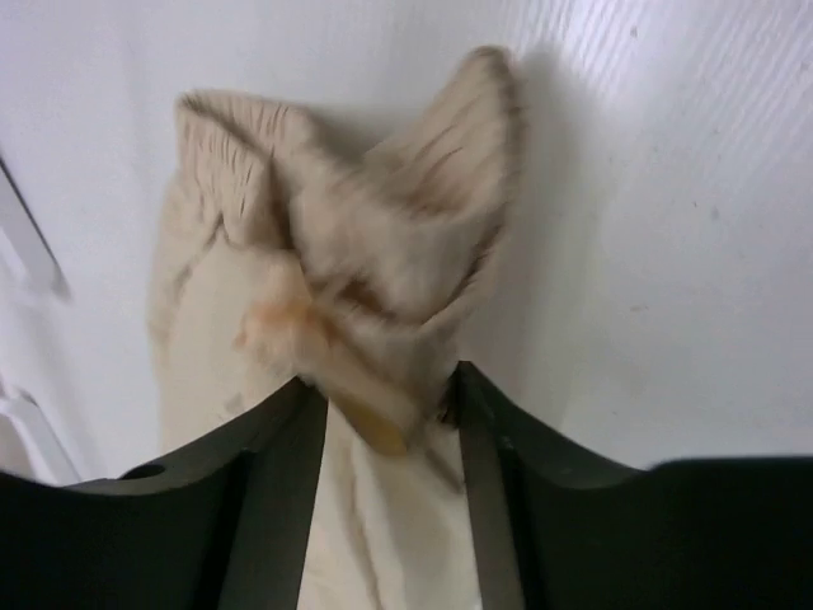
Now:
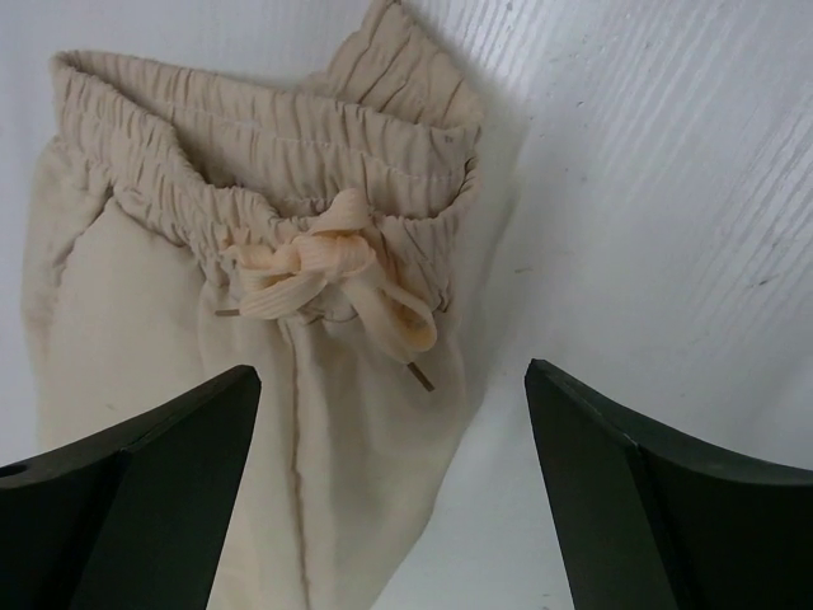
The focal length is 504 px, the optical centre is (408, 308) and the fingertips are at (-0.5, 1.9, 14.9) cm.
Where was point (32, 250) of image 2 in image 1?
[156, 270]
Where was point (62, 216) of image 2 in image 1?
[181, 242]
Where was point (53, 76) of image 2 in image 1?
[176, 118]
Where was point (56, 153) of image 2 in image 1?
[178, 184]
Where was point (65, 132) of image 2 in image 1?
[185, 168]
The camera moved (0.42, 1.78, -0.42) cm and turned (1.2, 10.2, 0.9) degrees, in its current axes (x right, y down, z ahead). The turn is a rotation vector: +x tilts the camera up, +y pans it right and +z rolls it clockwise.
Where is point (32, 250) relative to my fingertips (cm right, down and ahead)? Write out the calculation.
Match in image 1: (156, 270)
Lens distortion: small
With the camera's turn undone = (156, 270) rotated by (-1.2, -10.2, -0.9) degrees = (31, 282)
Shift in y = 282 - 250 = 32 px
Pixels from centre = 282 - 308 = -26 px
Depth = (focal length · move down - pixels from centre · move ahead) / shift = (504 · 1.78 - (-26) · (-0.42)) / 32 = (897.12 - 10.92) / 32 = 886.2 / 32 = 27.7 cm
Right of the camera ≈ -21.0 cm
Down from the camera ≈ -3.2 cm
From the fingertips = (right, down, depth) - fingertips = (-21.0, -3.2, 27.7) - (-0.5, 1.9, 14.9) = (-20.5, -5.1, 12.8) cm
Is that point where the fingertips would close? no
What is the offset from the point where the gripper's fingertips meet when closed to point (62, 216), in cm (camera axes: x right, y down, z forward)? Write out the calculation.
Match in image 1: (181, 242)
Lens distortion: small
With the camera's turn undone = (181, 242) rotated by (-1.2, -10.2, -0.9) degrees = (62, 251)
Shift in y = 251 - 216 = 35 px
Pixels from centre = 251 - 308 = -57 px
Depth = (focal length · move down - pixels from centre · move ahead) / shift = (504 · 1.78 - (-57) · (-0.42)) / 35 = (897.12 - 23.94) / 35 = 873.18 / 35 = 24.9 cm
Right of the camera ≈ -17.4 cm
Down from the camera ≈ -4.6 cm
From the fingertips = (right, down, depth) - fingertips = (-17.4, -4.6, 24.9) - (-0.5, 1.9, 14.9) = (-16.9, -6.5, 10.0) cm
Is that point where the fingertips would close? no
